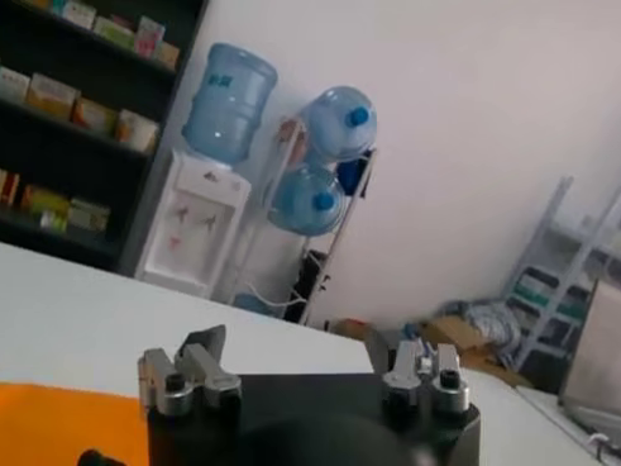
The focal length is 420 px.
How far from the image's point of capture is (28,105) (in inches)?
53.57

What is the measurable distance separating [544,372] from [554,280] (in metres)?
0.548

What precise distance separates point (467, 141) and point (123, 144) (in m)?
1.681

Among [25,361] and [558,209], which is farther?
[558,209]

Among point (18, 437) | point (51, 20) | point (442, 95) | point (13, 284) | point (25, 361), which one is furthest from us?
point (442, 95)

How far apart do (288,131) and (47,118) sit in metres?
0.846

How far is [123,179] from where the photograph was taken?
1.663 meters

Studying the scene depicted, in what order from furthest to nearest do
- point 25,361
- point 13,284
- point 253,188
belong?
point 253,188 → point 13,284 → point 25,361

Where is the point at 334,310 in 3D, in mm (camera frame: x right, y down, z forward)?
(126, 423, 2278)

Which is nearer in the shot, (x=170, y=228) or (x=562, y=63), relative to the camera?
(x=170, y=228)

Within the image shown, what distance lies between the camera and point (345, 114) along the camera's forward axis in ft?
4.888

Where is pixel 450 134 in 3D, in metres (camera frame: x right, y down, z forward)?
(0.711, -0.499, 2.178)

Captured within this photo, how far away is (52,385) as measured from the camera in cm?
31.7

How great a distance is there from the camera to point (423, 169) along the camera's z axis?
7.161 feet

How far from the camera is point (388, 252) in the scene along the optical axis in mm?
2273

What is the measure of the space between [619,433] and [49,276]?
3.044ft

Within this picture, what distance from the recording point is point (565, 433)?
701 millimetres

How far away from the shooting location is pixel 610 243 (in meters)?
2.503

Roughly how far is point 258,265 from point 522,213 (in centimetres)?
157.3

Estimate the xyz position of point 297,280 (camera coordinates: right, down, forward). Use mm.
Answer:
(-66, 233, 2052)

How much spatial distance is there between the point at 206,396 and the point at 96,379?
0.246m

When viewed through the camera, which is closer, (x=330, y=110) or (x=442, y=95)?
(x=330, y=110)

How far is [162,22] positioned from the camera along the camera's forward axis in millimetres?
1562
